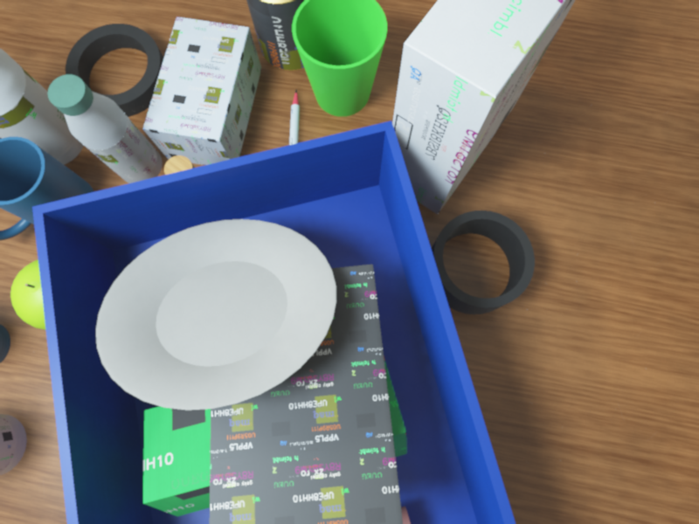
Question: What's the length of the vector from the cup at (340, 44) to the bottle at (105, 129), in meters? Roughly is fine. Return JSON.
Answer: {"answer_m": 0.25}

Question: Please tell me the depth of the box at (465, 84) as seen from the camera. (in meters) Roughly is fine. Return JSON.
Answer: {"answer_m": 0.31}

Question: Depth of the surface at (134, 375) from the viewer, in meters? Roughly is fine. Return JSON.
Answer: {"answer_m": 0.33}

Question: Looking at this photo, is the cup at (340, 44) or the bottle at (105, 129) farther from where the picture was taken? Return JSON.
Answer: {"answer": "cup"}

